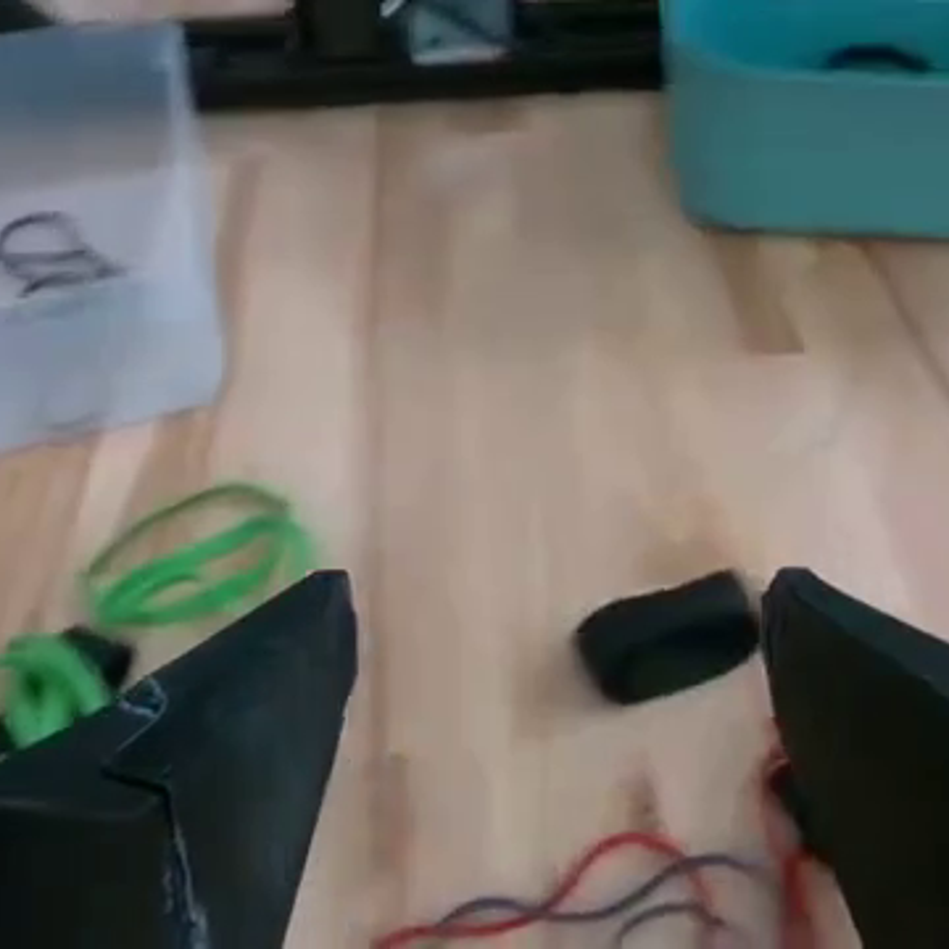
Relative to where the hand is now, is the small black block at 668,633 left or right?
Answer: Right.
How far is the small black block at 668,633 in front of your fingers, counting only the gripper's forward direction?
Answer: 10.8cm.
